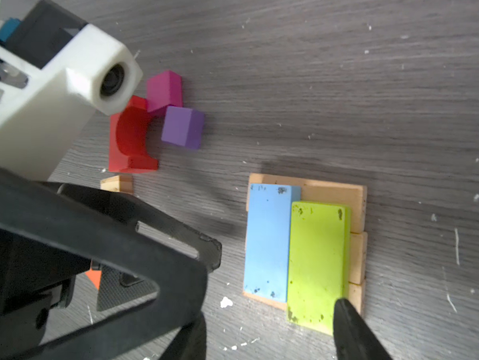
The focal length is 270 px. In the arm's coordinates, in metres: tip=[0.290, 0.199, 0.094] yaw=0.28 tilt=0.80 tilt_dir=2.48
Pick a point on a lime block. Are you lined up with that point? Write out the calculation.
Lime block: pixel (316, 264)
Spot straight below the gripper: (322, 274)
Offset right in the picture ≈ -0.003 m
Offset up in the picture ≈ 0.004 m
Picture right, in the arm's axes = (cos(yaw), sin(yaw)) = (cos(0.28), sin(0.28)) = (0.961, 0.276)
Picture up, in the arm's axes = (-sin(yaw), cos(yaw)) = (-0.276, 0.961)
Move = offset right × picture right + offset up × picture up = -0.003 × (0.961, 0.276) + 0.004 × (-0.276, 0.961) = (-0.004, 0.003) m
New position = tip + move = (0.290, 0.199) + (-0.004, 0.003) = (0.286, 0.202) m
Distance to move = √((-0.004)² + 0.003²) = 0.005 m
Lined up (within 0.02 m)? 0.005 < 0.02, so yes
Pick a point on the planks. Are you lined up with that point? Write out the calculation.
Planks: pixel (335, 193)
Spot straight below the gripper: (322, 274)
Offset right in the picture ≈ 0.004 m
Offset up in the picture ≈ 0.038 m
Picture right, in the arm's axes = (cos(yaw), sin(yaw)) = (cos(0.28), sin(0.28)) = (0.961, 0.276)
Picture up, in the arm's axes = (-sin(yaw), cos(yaw)) = (-0.276, 0.961)
Move = offset right × picture right + offset up × picture up = 0.004 × (0.961, 0.276) + 0.038 × (-0.276, 0.961) = (-0.007, 0.038) m
New position = tip + move = (0.290, 0.199) + (-0.007, 0.038) = (0.283, 0.237) m
Distance to move = √((-0.007)² + 0.038²) = 0.039 m
Lined up (within 0.02 m)? 0.039 ≥ 0.02, so no
